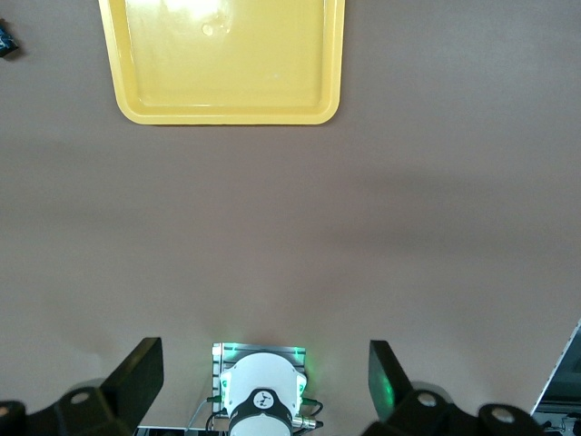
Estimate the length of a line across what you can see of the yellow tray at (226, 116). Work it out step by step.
Physical span ≈ 33.6 cm
Edges: (109, 62), (341, 62)
Span in the image = 341 - 109 = 232 px
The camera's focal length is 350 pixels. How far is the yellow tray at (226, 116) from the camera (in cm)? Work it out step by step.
Depth = focal length · physical span / span in the image = 350 · 33.6 / 232 = 50.7 cm
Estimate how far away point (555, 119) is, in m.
0.575
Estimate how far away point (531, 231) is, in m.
0.655
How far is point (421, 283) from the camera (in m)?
0.694
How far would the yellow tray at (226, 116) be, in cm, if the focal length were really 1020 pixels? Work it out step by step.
Depth = focal length · physical span / span in the image = 1020 · 33.6 / 232 = 147.7 cm
